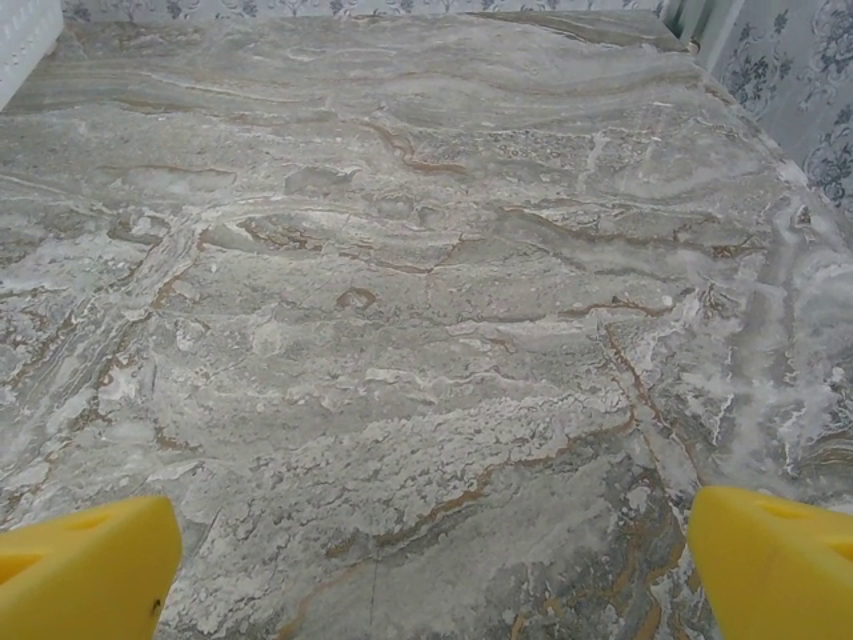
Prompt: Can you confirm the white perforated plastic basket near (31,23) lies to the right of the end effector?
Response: No

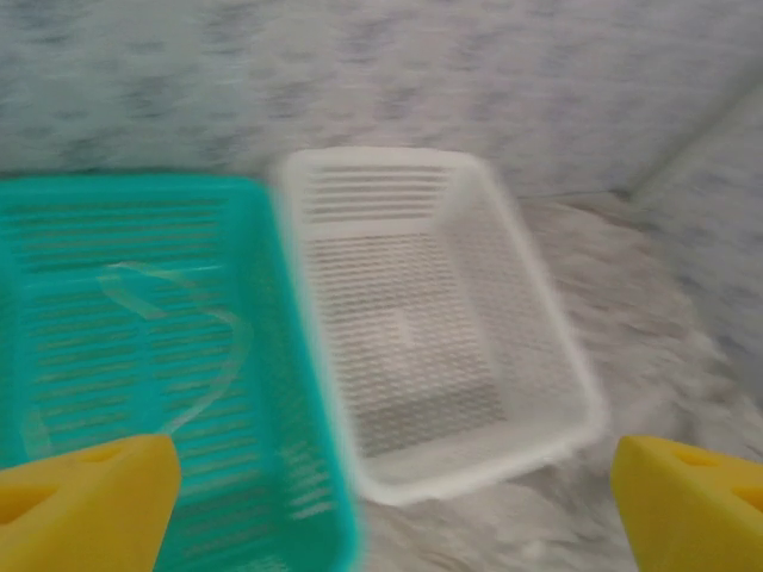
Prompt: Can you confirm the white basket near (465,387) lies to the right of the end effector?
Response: Yes

